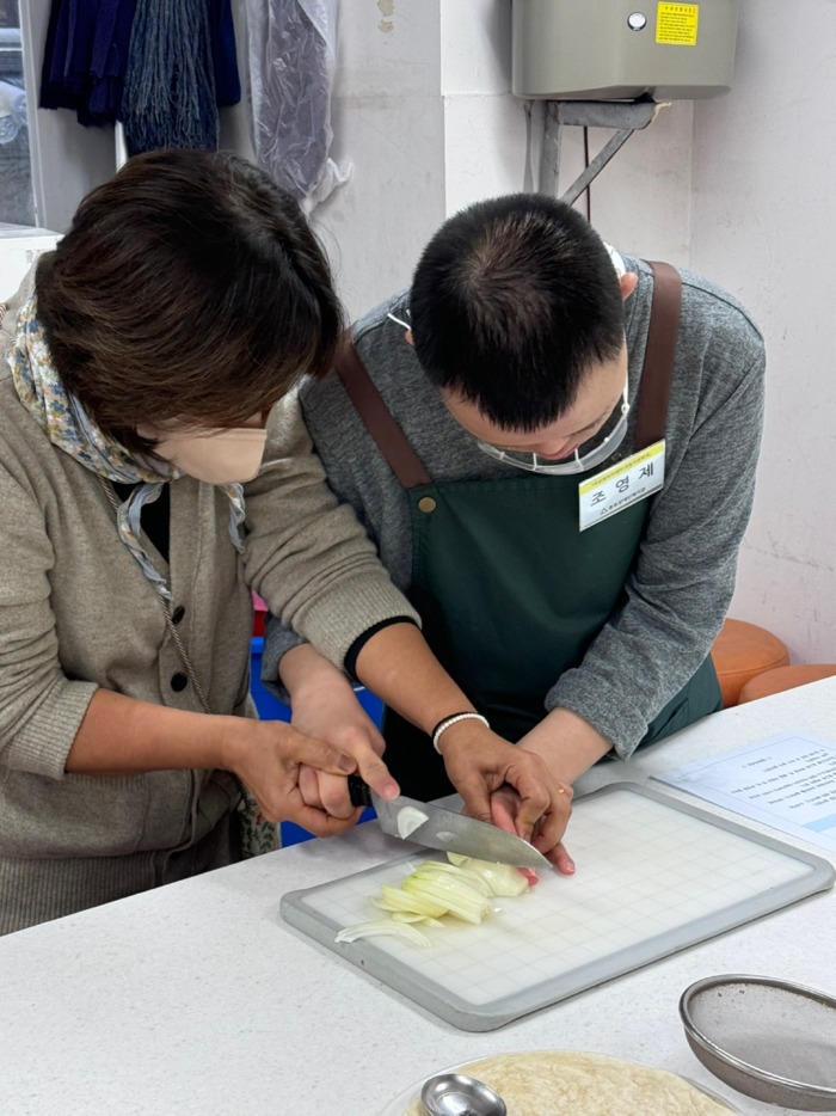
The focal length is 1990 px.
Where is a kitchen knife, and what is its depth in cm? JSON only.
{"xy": [444, 828], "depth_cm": 197.1}
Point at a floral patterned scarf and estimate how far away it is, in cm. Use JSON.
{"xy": [94, 441], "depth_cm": 194.3}
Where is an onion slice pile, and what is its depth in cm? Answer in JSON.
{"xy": [440, 896], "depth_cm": 187.6}
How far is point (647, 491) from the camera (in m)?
2.195
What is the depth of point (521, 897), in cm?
191.0
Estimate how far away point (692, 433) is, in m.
2.186
